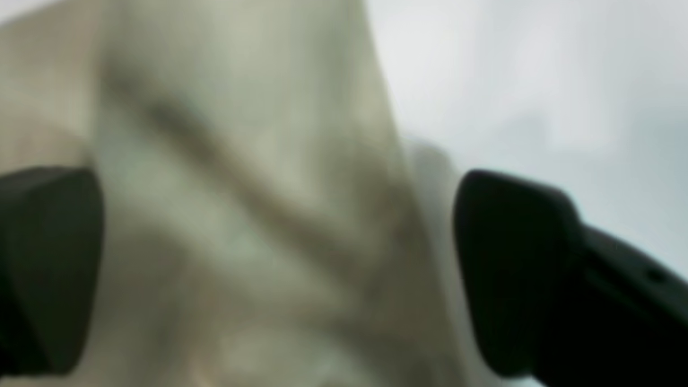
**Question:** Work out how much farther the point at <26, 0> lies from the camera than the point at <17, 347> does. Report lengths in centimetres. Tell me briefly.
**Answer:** Around 6 cm, I think.

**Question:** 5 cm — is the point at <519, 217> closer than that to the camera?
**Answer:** No

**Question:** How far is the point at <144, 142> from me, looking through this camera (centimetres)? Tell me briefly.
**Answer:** It's roughly 13 cm from the lens.

